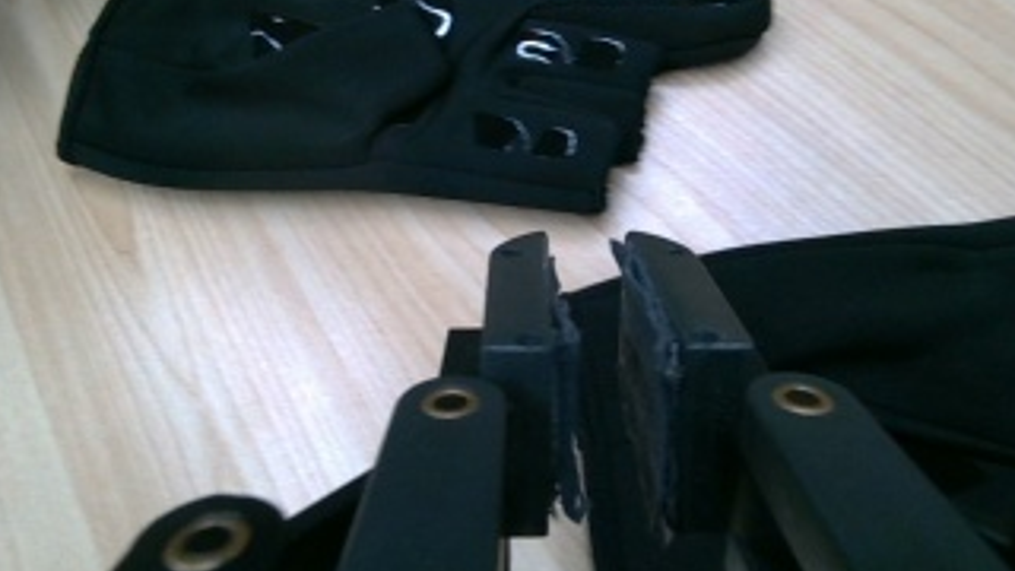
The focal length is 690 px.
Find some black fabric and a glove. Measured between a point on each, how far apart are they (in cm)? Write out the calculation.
Black fabric: at (1007, 328), depth ≈ 15.7 cm
Glove: at (439, 74), depth ≈ 20.1 cm
Gap in the image plane ≈ 15.3 cm
Depth gap = 20.1 − 15.7 = 4.4 cm
Distance = √(gap in the image plane² + depth gap²) = √(15.3² + 4.4²) = 15.9 cm
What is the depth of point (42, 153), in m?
0.228
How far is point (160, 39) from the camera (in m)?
0.223
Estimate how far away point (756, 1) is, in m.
0.198
